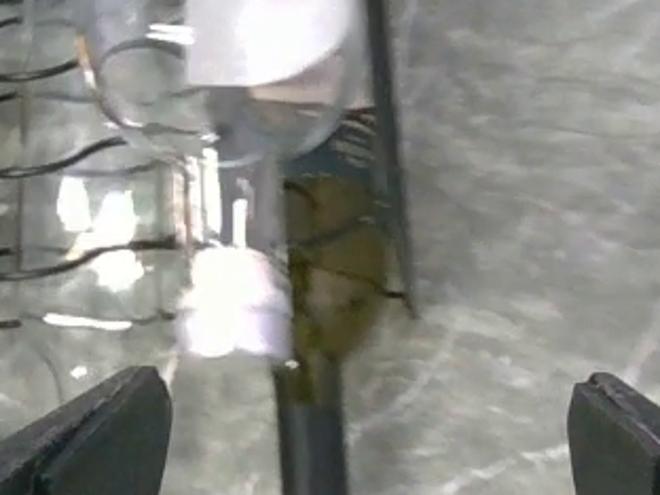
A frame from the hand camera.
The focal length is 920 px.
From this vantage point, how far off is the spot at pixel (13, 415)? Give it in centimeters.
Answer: 43.8 cm from the camera.
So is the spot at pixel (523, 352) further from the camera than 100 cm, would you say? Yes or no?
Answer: no
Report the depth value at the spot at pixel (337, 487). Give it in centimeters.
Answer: Roughly 35.4 cm from the viewpoint.
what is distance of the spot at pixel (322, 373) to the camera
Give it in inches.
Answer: 14.5 in, roughly.
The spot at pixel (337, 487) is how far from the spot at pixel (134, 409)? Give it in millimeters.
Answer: 232 mm
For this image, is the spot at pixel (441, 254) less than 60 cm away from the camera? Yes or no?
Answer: yes
